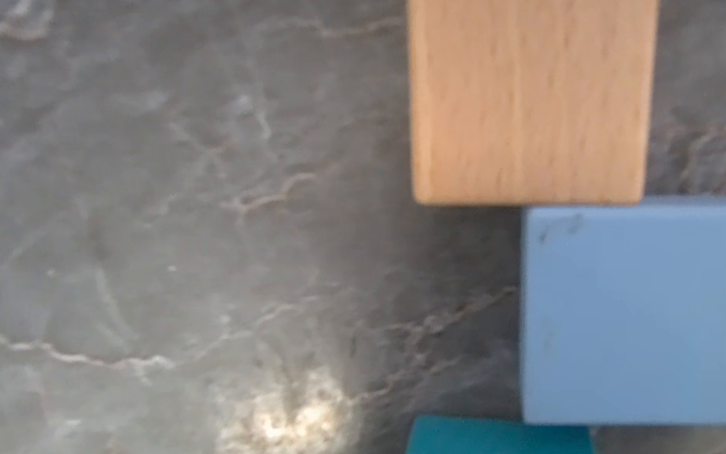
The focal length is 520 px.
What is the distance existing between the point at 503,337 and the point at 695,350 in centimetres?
3.0

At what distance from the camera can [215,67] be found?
8.6cm

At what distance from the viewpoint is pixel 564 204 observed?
0.063 meters

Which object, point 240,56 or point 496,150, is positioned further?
point 240,56

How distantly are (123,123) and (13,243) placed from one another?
0.027 m

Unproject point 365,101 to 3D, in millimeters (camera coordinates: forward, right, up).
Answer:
(81, 1, 17)

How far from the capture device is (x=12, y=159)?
0.313 ft

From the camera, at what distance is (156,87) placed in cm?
8.8

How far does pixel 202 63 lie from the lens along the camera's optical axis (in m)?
0.086

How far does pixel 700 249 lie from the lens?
59 mm

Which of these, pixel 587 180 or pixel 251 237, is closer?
pixel 587 180

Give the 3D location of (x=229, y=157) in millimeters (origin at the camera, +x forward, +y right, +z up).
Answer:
(87, -19, 9)

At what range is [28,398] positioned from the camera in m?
0.102

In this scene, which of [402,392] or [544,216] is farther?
[402,392]

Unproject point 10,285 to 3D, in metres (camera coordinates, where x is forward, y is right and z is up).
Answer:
(0.099, -0.055, -0.010)

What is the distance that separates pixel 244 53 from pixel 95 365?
55 millimetres

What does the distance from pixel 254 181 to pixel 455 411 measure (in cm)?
4.7

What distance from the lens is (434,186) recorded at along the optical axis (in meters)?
0.066

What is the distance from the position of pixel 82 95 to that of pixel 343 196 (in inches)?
1.59

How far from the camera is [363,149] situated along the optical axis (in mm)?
82
